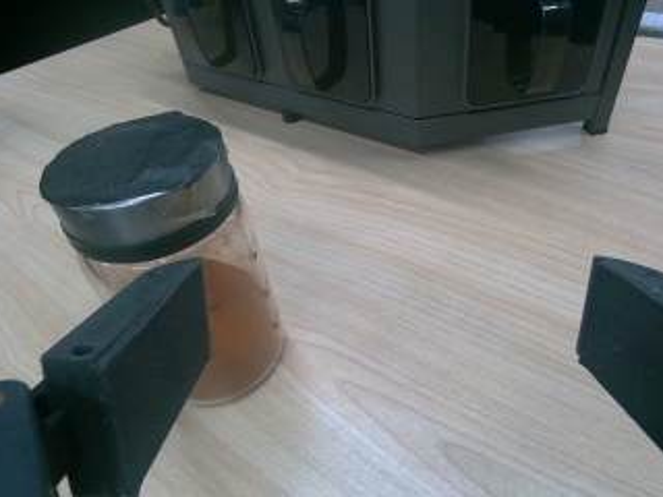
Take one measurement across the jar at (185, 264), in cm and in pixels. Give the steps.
Physical span ≈ 11.5 cm
Edge pixels: (111, 127), (251, 385)
Span in pixels = √((251 - 111)² + (385 - 127)²) = 294 px
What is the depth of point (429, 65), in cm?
27.4
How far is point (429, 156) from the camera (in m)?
0.32
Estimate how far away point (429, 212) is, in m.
0.27
